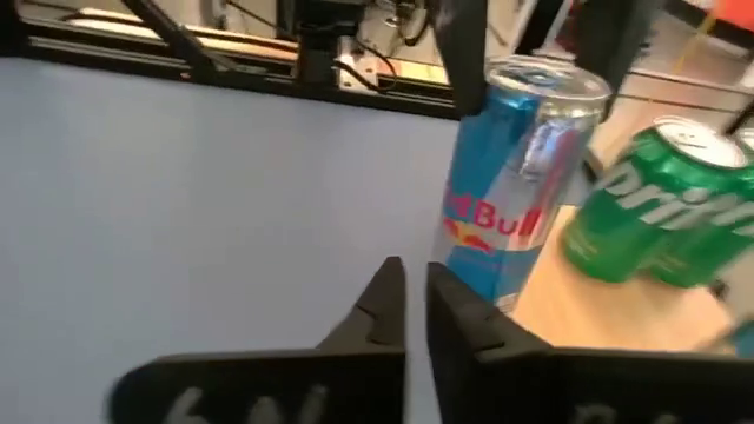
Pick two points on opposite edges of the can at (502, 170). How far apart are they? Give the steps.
Real span ~ 5.2 cm
Endpoints: (455, 149), (561, 198)
Span in pixels = sqrt((561 - 455)**2 + (198 - 149)**2) = 117 px
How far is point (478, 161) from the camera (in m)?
0.165
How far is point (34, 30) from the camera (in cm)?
44.8
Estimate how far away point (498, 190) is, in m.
0.167
